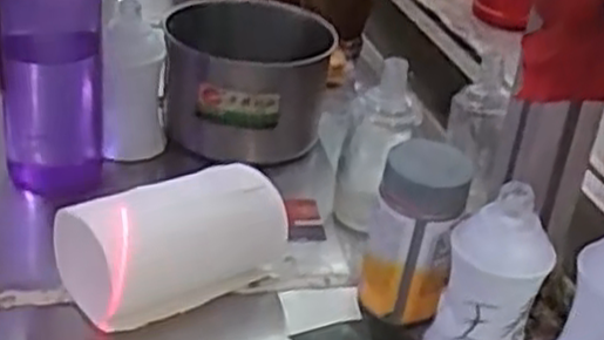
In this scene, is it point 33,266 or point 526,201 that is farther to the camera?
point 33,266

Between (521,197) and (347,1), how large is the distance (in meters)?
0.461

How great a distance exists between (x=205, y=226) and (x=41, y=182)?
17.8 centimetres

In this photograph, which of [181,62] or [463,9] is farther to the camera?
[463,9]

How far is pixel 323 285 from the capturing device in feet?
1.947

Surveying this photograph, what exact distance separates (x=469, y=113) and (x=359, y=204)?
3.96 inches

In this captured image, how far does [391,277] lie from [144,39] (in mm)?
265

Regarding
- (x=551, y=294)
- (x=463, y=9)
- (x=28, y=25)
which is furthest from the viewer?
(x=463, y=9)

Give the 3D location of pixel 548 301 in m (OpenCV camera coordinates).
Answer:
(0.157, 0.084, 0.582)

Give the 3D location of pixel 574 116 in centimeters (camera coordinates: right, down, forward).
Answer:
(15.8, -3.1, 53.5)

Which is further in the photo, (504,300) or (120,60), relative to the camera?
(120,60)

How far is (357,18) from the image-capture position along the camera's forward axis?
3.002 ft

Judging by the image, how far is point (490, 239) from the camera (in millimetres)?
498

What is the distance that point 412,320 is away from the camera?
0.559 metres

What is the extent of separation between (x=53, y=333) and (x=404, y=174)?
224 mm

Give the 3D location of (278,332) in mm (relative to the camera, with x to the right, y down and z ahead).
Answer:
(-14, 99, 545)

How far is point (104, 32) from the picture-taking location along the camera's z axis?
2.175 ft

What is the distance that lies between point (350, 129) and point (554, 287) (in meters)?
0.175

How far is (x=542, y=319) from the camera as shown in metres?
0.570

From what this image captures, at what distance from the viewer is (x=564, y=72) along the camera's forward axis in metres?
0.519

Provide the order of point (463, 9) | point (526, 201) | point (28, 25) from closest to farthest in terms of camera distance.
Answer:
point (526, 201) → point (28, 25) → point (463, 9)

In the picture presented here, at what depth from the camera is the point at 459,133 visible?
0.645 meters

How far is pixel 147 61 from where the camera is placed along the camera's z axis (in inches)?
25.93
